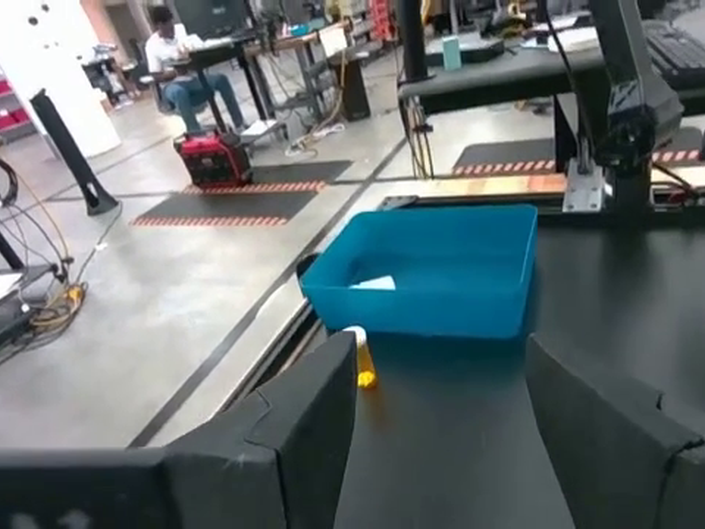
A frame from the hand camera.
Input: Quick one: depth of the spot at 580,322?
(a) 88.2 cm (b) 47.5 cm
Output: b
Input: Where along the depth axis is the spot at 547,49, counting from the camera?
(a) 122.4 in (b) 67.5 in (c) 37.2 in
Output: c
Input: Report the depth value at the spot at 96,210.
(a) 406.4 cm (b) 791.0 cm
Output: a
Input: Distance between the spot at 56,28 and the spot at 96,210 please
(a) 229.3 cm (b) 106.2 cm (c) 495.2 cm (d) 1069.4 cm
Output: a
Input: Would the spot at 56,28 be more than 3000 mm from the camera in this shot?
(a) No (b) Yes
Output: b
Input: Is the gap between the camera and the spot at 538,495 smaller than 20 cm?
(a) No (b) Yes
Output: a
